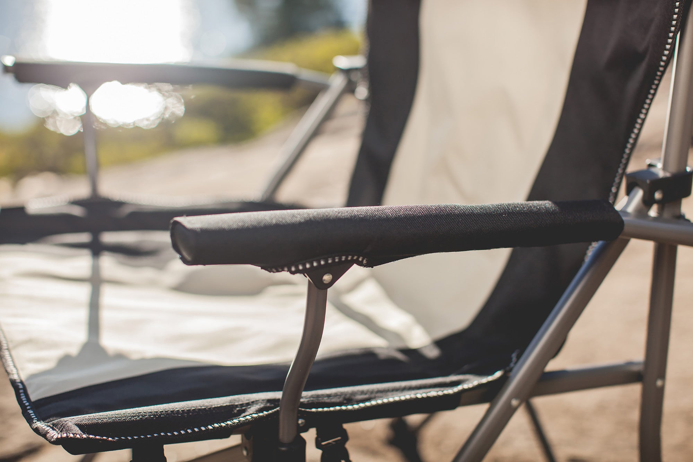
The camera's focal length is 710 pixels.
the black padded armrest at 385,232 len: 14.1 inches
depth of the black padded armrest at 385,232: 22.3 inches
the black padded armrest at 385,232 real width: 1.6 inches
3D distance between the gray metal tube at 301,363 and the black padded armrest at 385,232: 5.6 inches
the gray metal tube at 301,363_width: 0.6 inches
